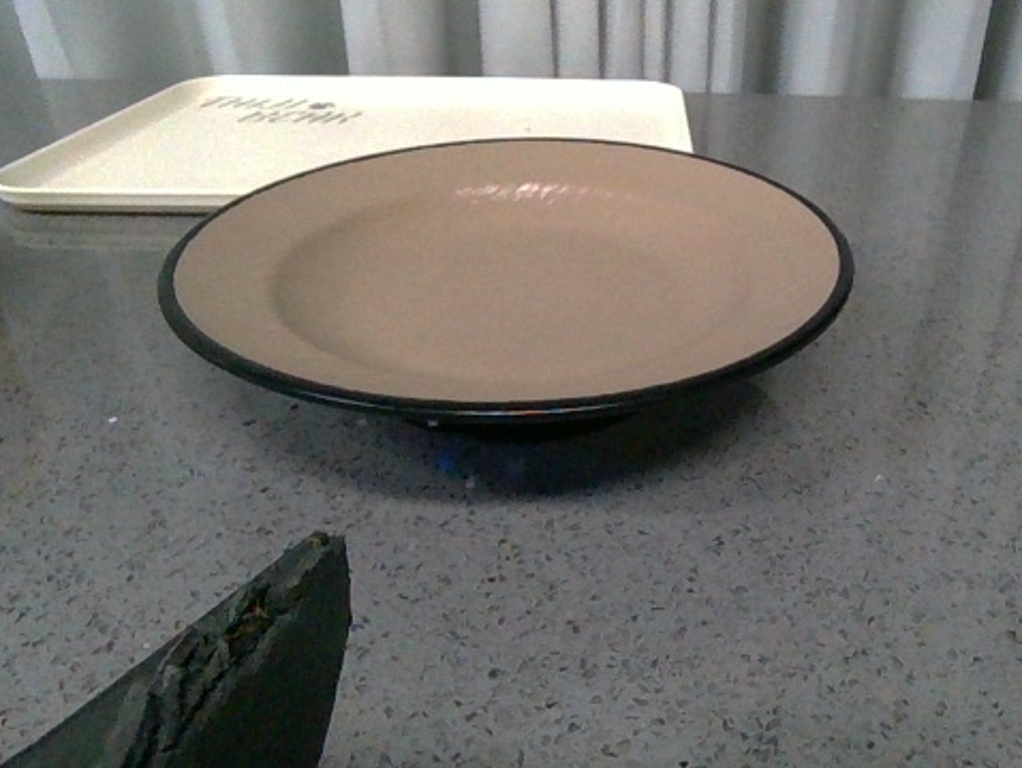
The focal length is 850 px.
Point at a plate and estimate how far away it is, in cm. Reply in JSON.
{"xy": [509, 274], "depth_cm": 32.5}
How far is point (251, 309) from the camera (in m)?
0.259
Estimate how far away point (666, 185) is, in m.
0.352
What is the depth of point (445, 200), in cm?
35.1
